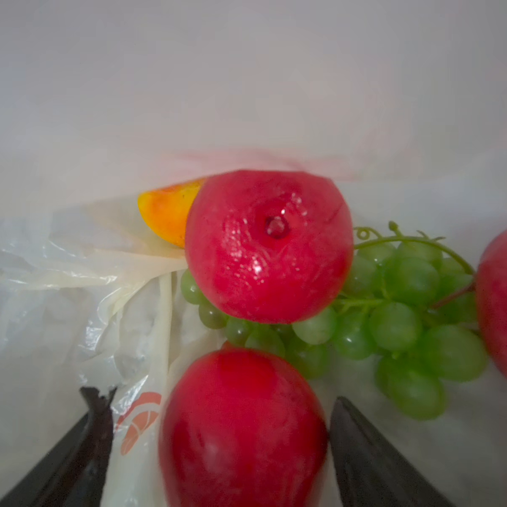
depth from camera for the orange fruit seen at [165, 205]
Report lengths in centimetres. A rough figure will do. Close to 15 cm.
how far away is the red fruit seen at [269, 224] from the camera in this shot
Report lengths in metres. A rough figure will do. About 0.08 m.
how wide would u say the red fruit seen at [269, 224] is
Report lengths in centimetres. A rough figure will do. roughly 5 cm
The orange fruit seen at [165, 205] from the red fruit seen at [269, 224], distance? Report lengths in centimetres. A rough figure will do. I get 8 cm.
